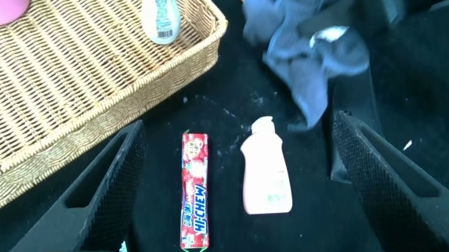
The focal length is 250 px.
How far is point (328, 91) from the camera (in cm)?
34.9
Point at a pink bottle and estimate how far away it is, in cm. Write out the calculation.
Pixel: (266, 182)
Endpoints: (263, 117), (268, 213)
Apparent size = √((268 − 263)² + (213 − 117)²) = 96 px
Actual size ≈ 11.5 cm
Depth = focal length × actual size ÷ apparent size = 250 × 11.5 ÷ 96 = 29.9 cm
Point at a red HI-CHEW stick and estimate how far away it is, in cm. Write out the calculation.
Pixel: (195, 141)
Endpoints: (194, 134), (194, 248)
Apparent size = 248 − 134 = 114 px
Actual size ≈ 12.5 cm
Depth = focal length × actual size ÷ apparent size = 250 × 12.5 ÷ 114 = 27.4 cm
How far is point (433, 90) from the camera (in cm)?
39.6
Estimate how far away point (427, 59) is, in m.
0.415
